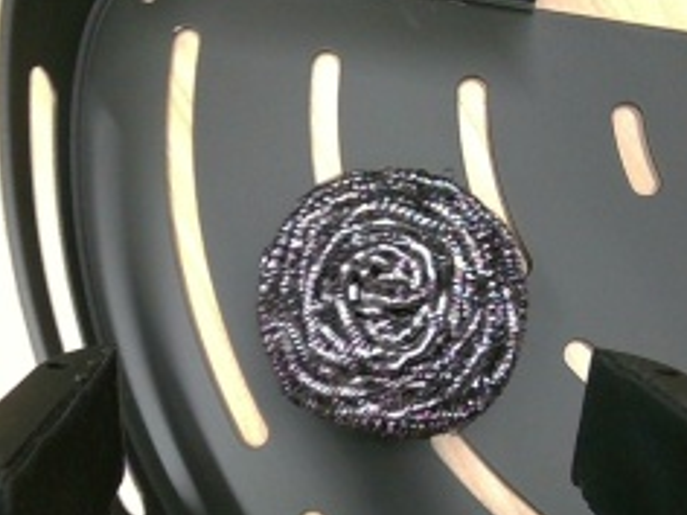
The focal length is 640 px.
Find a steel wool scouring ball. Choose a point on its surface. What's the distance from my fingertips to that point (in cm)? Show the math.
Where the fingertips would meet: pixel (337, 371), depth ≈ 11.2 cm
Steel wool scouring ball: pixel (394, 301), depth ≈ 12.9 cm
Forward = object depth - fingertip depth = 12.9 - 11.2 = 1.7 cm
Right of the fingertips ≈ 1.3 cm
Down from the fingertips ≈ -1.3 cm
Total distance = √(forward² + right² + down²) = √(1.7² + 1.3² + (-1.3)²) = 2.5 cm
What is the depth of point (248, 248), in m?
0.172
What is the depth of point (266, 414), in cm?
16.7
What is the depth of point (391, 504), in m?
0.162
